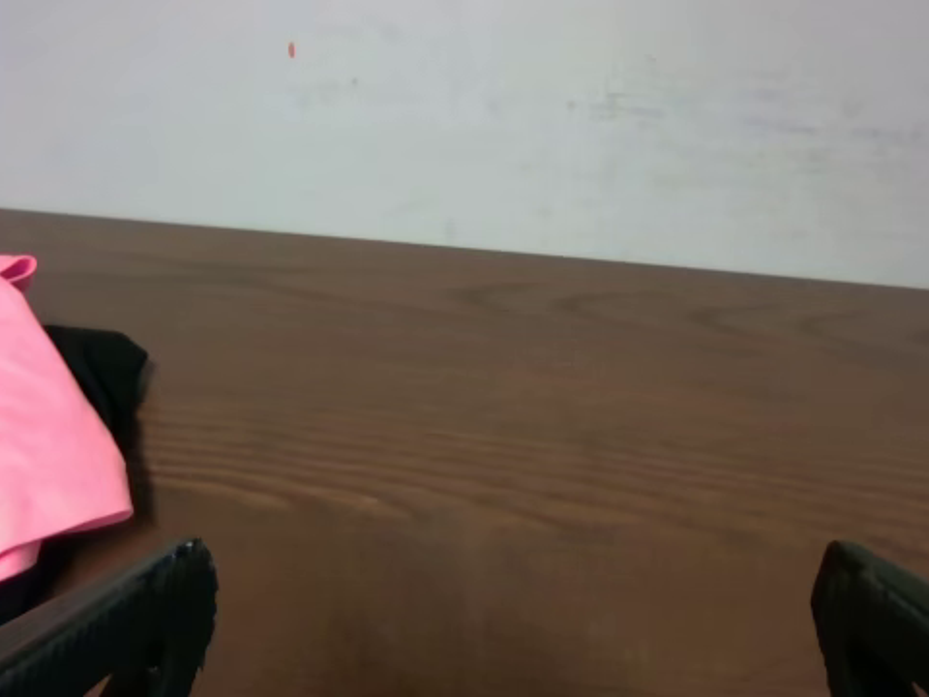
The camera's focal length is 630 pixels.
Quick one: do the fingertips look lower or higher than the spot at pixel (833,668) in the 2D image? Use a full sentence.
The fingertips are higher in the 2D image.
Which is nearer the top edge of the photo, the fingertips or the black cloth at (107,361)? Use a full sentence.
The black cloth at (107,361) is closer to the top edge than the fingertips.
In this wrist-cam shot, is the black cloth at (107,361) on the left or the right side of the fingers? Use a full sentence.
Relative to the gripper, the black cloth is on the left.
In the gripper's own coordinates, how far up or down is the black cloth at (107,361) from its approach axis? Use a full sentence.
In gripper coordinates, the vertical correction needed to align with the black cloth at (107,361) is 9.0 cm down.
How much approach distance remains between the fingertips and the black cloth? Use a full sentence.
Along the gripper's pointing direction, the black cloth lies ahead of the fingertips by 24.4 cm.
